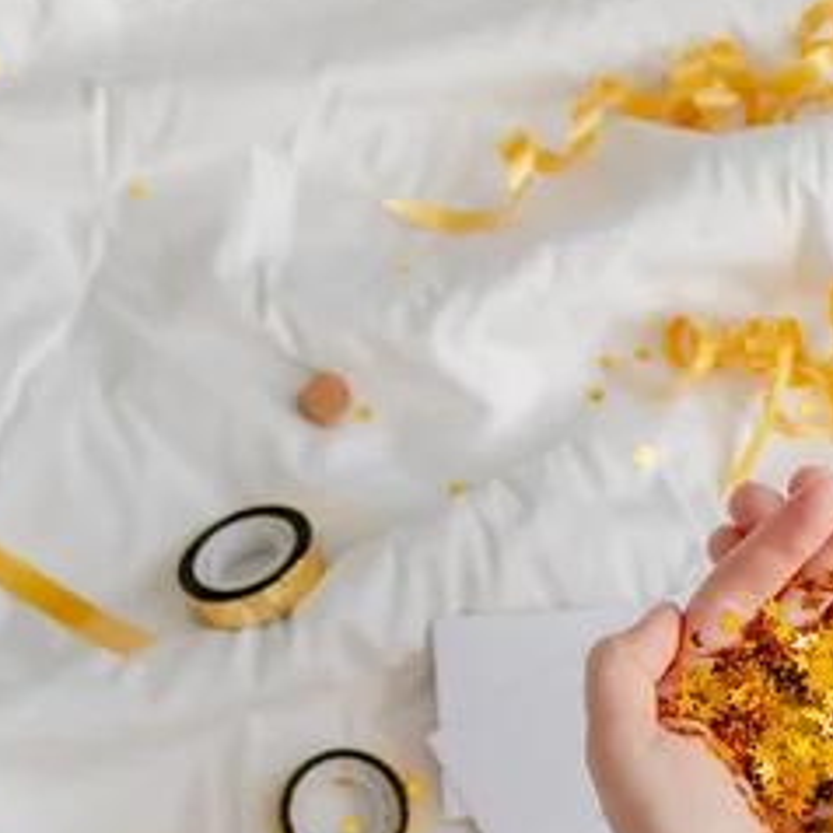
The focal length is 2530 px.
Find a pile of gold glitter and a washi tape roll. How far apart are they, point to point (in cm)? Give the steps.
Pile of gold glitter: pixel (806, 715), depth ≈ 82.2 cm
Washi tape roll: pixel (250, 568), depth ≈ 98.2 cm
Difference across the image ≈ 19.7 cm
Depth difference = 98.2 - 82.2 = 16.0 cm
Distance = sqrt(difference across the image^2 + depth difference^2) = sqrt(19.7^2 + 16.0^2) = 25.4 cm
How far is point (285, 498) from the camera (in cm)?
100.0
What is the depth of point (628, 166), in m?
1.032
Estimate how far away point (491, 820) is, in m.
0.943
